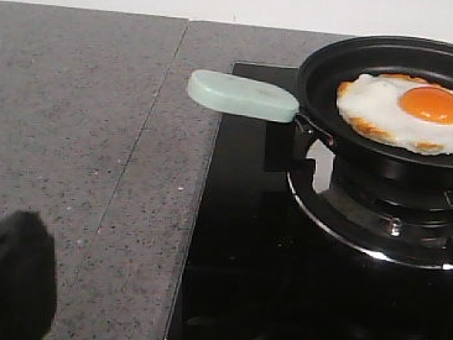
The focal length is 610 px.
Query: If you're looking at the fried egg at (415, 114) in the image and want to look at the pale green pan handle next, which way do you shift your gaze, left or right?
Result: left
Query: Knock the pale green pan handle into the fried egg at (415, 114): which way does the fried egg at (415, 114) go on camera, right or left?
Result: right
